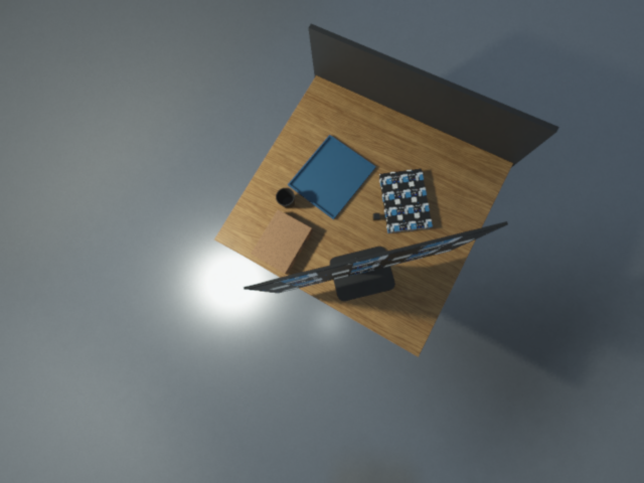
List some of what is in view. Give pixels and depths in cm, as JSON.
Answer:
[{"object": "monitor", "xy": [370, 279], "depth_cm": 112.3}, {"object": "book", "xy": [405, 201], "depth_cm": 115.0}, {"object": "box", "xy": [282, 242], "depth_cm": 113.3}, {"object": "tray", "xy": [331, 176], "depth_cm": 121.8}]

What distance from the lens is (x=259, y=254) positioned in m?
1.131

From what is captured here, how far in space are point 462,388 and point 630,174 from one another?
164.0cm

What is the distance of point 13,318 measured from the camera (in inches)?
75.76

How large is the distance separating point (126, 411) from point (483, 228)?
2.122 m

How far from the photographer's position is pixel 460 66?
204.2 centimetres

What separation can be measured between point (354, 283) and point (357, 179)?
1.350 ft

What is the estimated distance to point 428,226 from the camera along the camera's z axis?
112.5 centimetres

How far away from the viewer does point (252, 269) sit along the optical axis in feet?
6.161

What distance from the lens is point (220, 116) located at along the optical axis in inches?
82.58

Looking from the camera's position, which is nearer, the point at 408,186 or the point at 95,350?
the point at 408,186

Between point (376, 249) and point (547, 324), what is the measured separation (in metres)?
1.278

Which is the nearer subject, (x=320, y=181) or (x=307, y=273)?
(x=307, y=273)

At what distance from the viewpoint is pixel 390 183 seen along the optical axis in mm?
1167

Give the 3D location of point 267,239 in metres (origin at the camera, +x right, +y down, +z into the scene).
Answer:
(-0.206, -0.006, 1.139)

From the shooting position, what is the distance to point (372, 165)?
47.38 inches

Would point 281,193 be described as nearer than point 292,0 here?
Yes

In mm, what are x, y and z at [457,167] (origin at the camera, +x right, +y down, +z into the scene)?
(533, -291, 1192)
